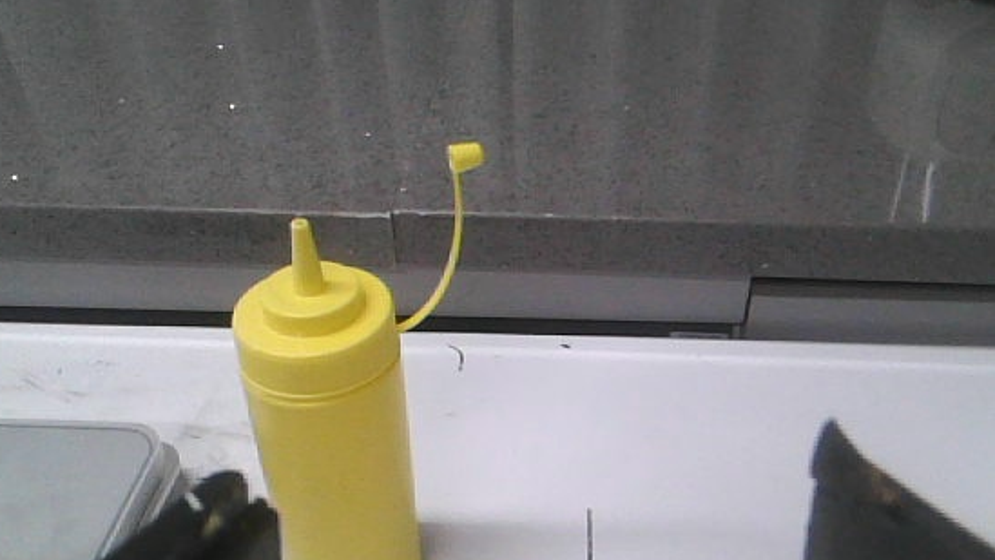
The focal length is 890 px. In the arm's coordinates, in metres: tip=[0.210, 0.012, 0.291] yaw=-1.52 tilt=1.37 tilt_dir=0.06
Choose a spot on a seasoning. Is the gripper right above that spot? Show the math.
Seasoning: pixel (328, 450)
Going straight down, the gripper lands: below the picture
Gap right in the picture ~ -0.083 m
Gap up in the picture ~ 0.172 m
Picture right, in the arm's axes = (cos(yaw), sin(yaw)) = (cos(-1.52), sin(-1.52)) = (0.051, -0.999)
Picture up, in the arm's axes = (-sin(yaw), cos(yaw)) = (0.999, 0.051)
Move = gap right * picture right + gap up * picture up = -0.083 * (0.051, -0.999) + 0.172 * (0.999, 0.051) = (0.168, 0.092) m
Target = tip + move = (0.210, 0.012) + (0.168, 0.092) = (0.378, 0.104) m
Distance to move = sqrt(0.168**2 + 0.092**2) = 0.192 m
Lined up (within 0.02 m)? 0.192 >= 0.02, so no
